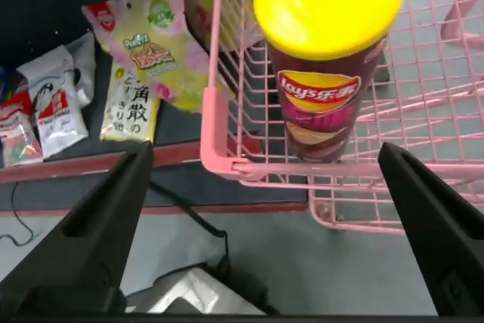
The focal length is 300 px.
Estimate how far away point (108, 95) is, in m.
0.61
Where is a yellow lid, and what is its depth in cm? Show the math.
Position in the image: (318, 30)
Edge pixels: (263, 30), (387, 30)
Size in the image = 387 − 263 = 124 px
True size ≈ 5.9 cm
Depth = focal length × true size / size in the image = 300 × 5.9 / 124 = 14.3 cm
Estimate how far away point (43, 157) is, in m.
0.67
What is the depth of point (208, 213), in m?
1.07
